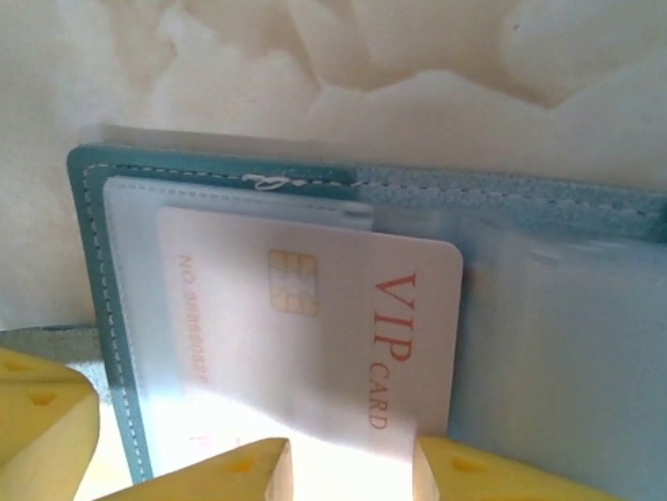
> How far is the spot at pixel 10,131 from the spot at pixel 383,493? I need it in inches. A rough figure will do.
4 in
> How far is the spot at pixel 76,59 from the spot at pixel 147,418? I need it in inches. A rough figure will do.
3 in
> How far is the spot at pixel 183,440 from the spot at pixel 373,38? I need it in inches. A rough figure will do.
4 in
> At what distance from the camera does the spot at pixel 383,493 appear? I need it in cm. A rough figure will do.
10 cm
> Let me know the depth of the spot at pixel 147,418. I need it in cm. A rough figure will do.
12 cm
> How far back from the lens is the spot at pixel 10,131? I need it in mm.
113 mm
